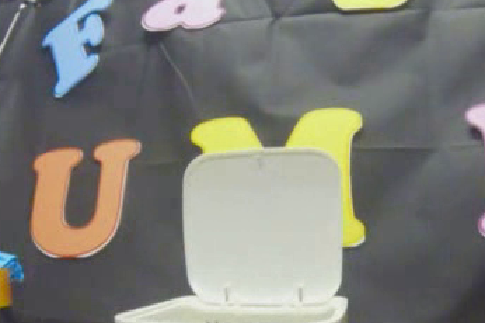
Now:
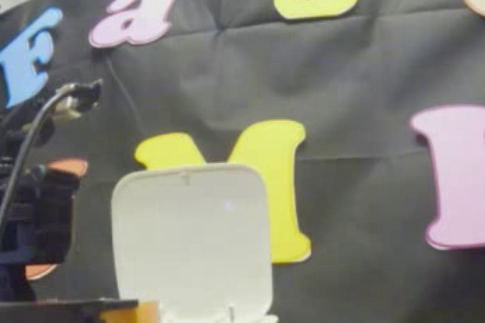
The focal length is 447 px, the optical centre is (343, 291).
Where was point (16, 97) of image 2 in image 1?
[65, 78]
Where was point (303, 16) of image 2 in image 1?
[358, 7]
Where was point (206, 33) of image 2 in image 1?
[261, 20]
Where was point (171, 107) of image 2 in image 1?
[227, 92]
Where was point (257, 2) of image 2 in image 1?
out of view
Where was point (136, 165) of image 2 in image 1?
[194, 146]
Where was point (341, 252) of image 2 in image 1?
[395, 238]
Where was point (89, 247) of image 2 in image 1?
[146, 226]
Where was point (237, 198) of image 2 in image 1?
[310, 182]
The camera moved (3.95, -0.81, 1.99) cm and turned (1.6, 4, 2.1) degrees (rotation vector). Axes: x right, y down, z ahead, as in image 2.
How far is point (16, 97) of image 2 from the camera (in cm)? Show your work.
Same point in image 1: (65, 78)
Lens distortion: too large to triangulate
Depth by eye ≈ 81.8 cm
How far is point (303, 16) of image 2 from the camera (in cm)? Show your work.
Same point in image 1: (358, 7)
Lens distortion: too large to triangulate
Depth by eye ≈ 79.0 cm
